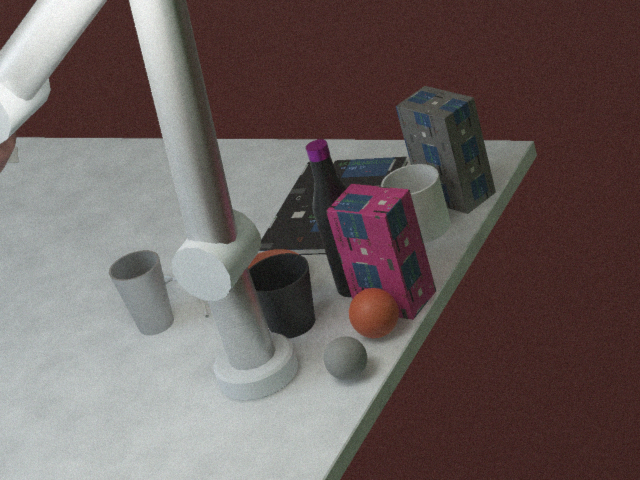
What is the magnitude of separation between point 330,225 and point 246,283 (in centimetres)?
15.9

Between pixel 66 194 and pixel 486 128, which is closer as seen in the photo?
pixel 66 194

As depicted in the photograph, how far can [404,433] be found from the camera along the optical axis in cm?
345.5

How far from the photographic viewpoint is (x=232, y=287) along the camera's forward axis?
2011 mm

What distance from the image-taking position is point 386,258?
6.905 feet

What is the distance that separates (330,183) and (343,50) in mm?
3063

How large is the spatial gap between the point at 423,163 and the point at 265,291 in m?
0.360

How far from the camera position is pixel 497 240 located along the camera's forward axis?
13.116 ft

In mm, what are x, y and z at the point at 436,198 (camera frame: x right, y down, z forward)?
(166, -59, 2278)

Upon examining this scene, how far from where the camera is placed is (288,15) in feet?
18.100

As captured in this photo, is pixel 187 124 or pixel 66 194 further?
pixel 66 194

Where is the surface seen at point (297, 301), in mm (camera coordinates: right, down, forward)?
(-30, 83, 2150)

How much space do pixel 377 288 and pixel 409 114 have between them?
1.020 ft

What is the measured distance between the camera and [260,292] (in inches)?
84.03

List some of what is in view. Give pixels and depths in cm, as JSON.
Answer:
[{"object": "cup", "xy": [143, 290], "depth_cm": 223.1}]

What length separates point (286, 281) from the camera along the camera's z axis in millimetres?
2217

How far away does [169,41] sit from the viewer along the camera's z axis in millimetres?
1824

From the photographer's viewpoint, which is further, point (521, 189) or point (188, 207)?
point (521, 189)
